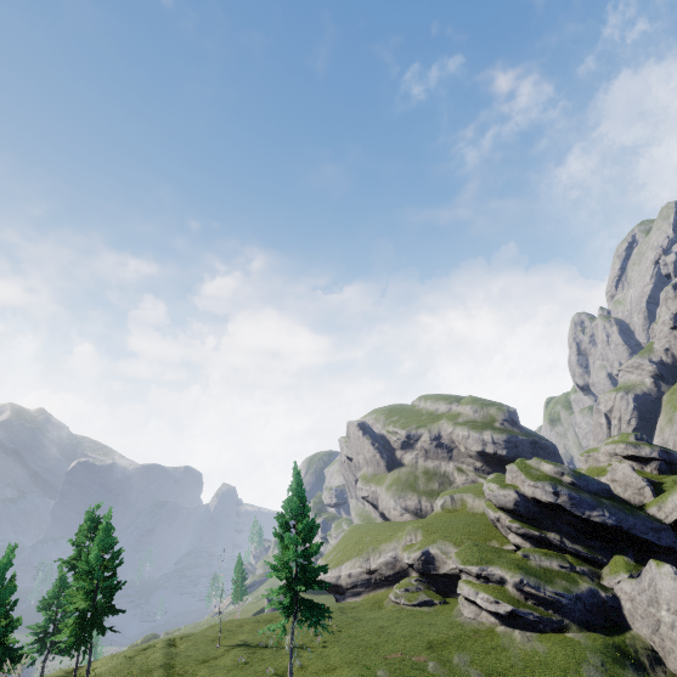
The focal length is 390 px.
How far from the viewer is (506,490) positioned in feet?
160

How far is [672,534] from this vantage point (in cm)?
4243

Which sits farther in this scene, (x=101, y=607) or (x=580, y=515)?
(x=580, y=515)

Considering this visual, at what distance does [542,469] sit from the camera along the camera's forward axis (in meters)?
49.1

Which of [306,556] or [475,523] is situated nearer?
[306,556]

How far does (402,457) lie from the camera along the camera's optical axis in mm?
80421

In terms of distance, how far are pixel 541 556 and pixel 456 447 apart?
32.4 meters

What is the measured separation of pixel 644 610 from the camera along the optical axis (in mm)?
37562

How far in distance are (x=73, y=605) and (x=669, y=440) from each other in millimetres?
90710

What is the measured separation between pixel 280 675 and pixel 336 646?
245 inches

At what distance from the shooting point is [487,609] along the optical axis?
4039cm

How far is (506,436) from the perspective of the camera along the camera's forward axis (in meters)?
70.1

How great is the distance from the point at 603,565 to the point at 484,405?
38462 millimetres

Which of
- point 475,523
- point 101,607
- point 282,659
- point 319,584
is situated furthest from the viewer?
point 475,523

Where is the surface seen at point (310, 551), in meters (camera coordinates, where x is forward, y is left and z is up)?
(28.67, 2.06, -15.59)

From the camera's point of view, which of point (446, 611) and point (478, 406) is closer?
point (446, 611)

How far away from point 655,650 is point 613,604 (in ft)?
13.6

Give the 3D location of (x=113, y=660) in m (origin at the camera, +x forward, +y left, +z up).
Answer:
(38.23, 21.78, -31.35)

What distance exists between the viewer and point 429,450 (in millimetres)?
78116

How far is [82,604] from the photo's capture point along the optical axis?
31.0m

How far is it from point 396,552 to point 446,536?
7521mm

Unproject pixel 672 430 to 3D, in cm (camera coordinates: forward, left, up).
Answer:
(7222, -6072, -1721)

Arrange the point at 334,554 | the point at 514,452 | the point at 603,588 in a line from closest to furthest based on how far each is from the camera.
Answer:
1. the point at 603,588
2. the point at 334,554
3. the point at 514,452
